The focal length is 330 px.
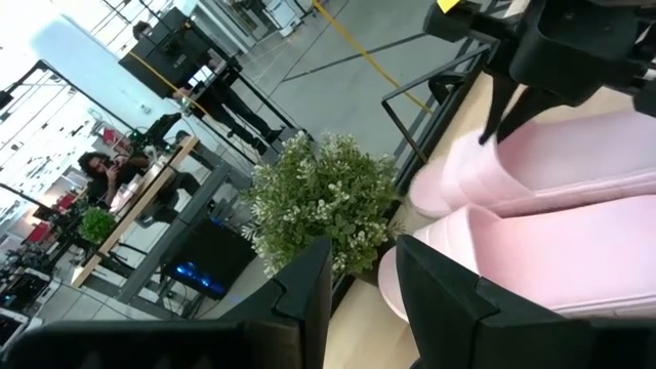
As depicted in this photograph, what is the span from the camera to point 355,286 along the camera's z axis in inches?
18.36

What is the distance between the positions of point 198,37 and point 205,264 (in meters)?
1.658

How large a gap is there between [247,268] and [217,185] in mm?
697

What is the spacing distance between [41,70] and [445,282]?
3403mm

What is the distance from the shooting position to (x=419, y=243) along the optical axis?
0.096m

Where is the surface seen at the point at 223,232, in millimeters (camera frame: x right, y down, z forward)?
(-772, 322, 2396)

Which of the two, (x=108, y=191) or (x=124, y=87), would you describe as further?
(x=124, y=87)

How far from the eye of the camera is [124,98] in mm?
3619

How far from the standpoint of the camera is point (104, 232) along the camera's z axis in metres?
2.178

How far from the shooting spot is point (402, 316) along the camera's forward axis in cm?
30.7

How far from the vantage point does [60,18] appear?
10.866 feet

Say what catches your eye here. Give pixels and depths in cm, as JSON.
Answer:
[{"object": "person", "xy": [103, 168], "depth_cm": 317.6}, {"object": "small potted green plant", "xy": [319, 200], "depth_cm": 33.4}]

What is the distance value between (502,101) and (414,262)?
0.229 metres

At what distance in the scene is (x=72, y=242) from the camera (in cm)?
230.8

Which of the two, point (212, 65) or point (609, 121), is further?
point (212, 65)

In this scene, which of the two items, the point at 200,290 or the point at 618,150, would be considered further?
the point at 200,290

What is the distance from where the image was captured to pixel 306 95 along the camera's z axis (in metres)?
3.713

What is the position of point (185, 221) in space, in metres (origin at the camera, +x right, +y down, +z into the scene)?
(-1.031, 0.243, 2.339)
